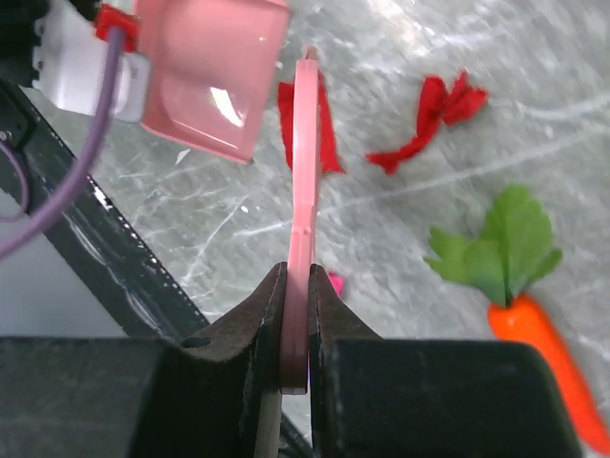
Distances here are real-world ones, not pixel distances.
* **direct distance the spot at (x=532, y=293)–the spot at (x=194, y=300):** 34.9 centimeters
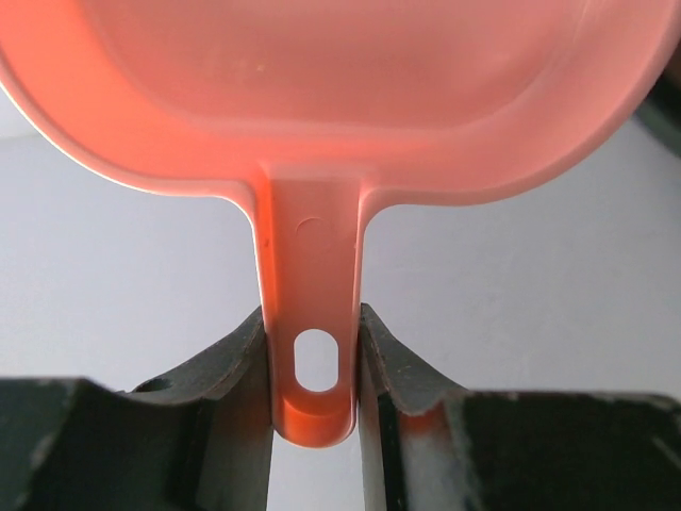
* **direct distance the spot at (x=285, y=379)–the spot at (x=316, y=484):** 26.0 centimeters
